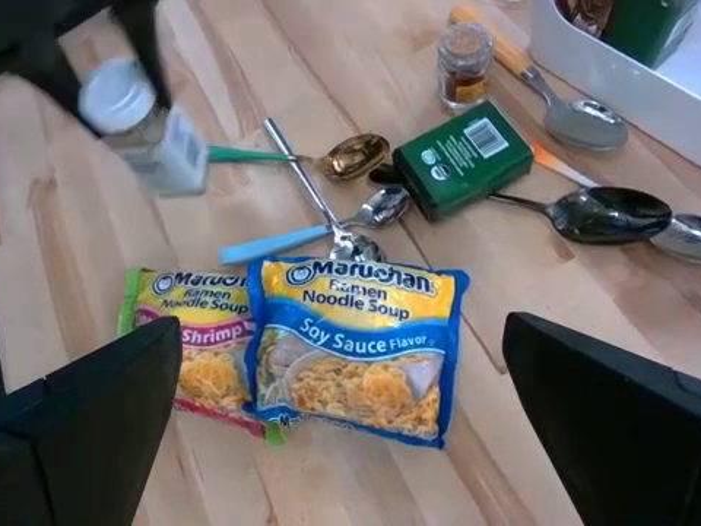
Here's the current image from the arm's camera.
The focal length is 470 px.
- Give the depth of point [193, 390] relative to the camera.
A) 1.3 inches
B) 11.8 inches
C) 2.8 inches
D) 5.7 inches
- B)
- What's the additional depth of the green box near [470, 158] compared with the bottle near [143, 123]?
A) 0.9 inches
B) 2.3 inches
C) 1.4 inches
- B)
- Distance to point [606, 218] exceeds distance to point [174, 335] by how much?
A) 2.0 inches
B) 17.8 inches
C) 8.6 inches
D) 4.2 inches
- C)
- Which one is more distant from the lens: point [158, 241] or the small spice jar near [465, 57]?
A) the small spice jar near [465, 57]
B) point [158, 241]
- B)
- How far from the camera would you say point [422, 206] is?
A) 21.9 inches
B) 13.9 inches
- B)
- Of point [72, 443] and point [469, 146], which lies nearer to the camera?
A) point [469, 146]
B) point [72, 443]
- B)
